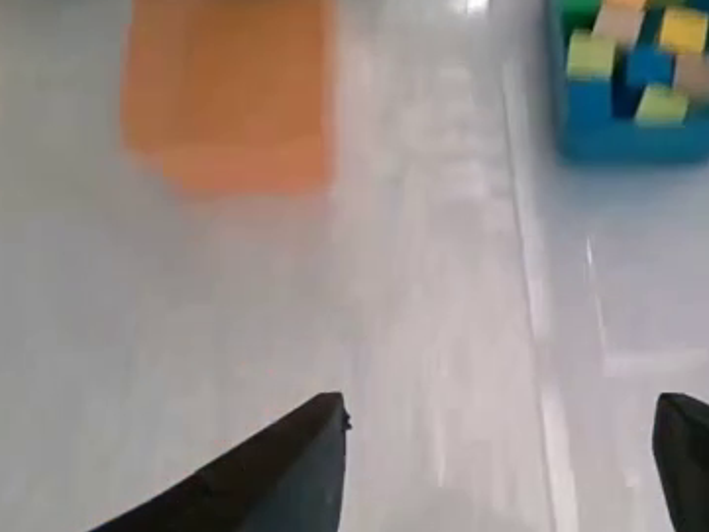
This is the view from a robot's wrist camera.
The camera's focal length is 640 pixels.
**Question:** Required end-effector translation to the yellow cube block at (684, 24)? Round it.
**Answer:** Right 16 cm / up 9 cm / forward 38 cm.

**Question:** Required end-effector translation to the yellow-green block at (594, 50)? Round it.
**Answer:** Right 10 cm / up 8 cm / forward 37 cm.

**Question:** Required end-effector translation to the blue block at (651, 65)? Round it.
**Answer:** Right 14 cm / up 7 cm / forward 36 cm.

